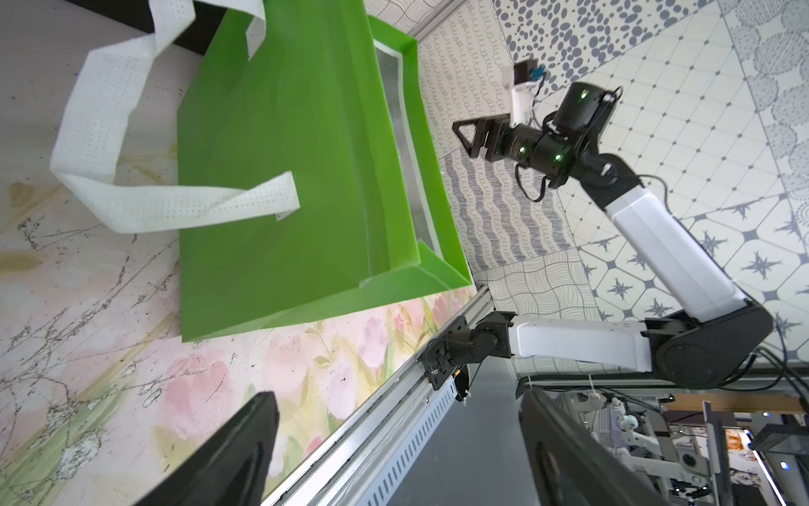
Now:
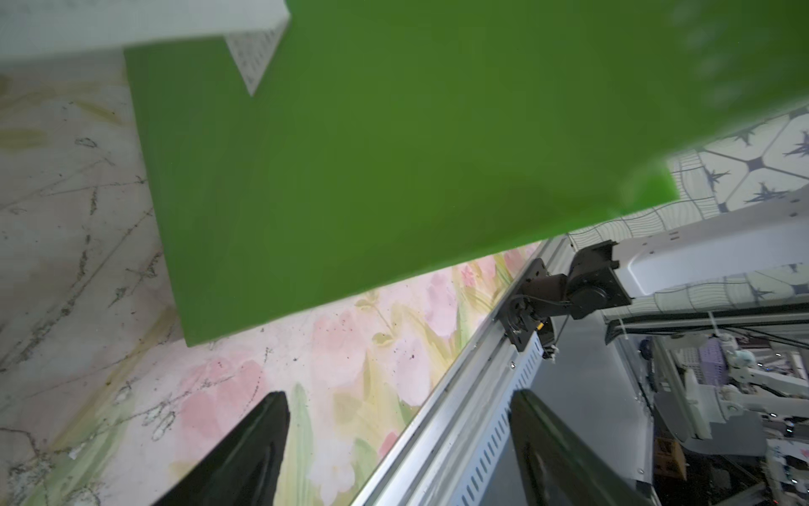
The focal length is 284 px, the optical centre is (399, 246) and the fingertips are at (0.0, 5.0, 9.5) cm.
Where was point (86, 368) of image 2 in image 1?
[110, 347]
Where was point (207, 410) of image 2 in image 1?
[184, 392]
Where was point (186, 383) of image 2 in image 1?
[173, 369]
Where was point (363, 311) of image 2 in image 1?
[310, 337]
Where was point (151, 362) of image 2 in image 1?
[152, 350]
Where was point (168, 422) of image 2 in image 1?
[156, 396]
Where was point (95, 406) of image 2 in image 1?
[111, 375]
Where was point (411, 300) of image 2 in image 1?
[349, 334]
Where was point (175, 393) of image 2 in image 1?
[164, 375]
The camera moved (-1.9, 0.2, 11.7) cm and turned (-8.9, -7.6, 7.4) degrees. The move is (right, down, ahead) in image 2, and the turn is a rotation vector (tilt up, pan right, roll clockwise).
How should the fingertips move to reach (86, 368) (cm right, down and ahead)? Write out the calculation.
Same point in image 1: (110, 347)
Lens distortion: small
Without the rotation = (110, 347) rotated by (8.9, 7.6, -7.4) degrees = (198, 320)
Parallax in x = 198 - 86 = 112 px
Pixels from centre = 198 - 399 = -201 px
Depth = (focal length * move right - pixels from centre * move ahead) / parallax = (284 * (-1.9) - (-201) * 11.7) / 112 = (-539.6 - (-2351.7)) / 112 = 1812.1 / 112 = 16.2 cm
Right of the camera ~ -17.9 cm
Down from the camera ~ 6.6 cm
From the fingertips = (right, down, depth) - fingertips = (-17.9, 6.6, 16.2) - (0.0, 5.0, 9.5) = (-17.9, 1.6, 6.7) cm
If I closed now, would that point be between the fingertips? no
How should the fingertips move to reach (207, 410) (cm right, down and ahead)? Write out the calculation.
Same point in image 1: (184, 392)
Lens distortion: small
Without the rotation = (184, 392) rotated by (8.9, 7.6, -7.4) degrees = (264, 351)
Parallax in y = 351 - 410 = -59 px
Pixels from centre = 351 - 246 = 105 px
Depth = (focal length * move down - pixels from centre * move ahead) / parallax = (284 * 0.2 - 105 * 11.7) / (-59) = (56.8 - 1228.5) / (-59) = -1171.7 / (-59) = 19.9 cm
Right of the camera ~ -13.5 cm
Down from the camera ~ 10.8 cm
From the fingertips = (right, down, depth) - fingertips = (-13.5, 10.8, 19.9) - (0.0, 5.0, 9.5) = (-13.5, 5.8, 10.4) cm
If I closed now, would that point be between the fingertips? no
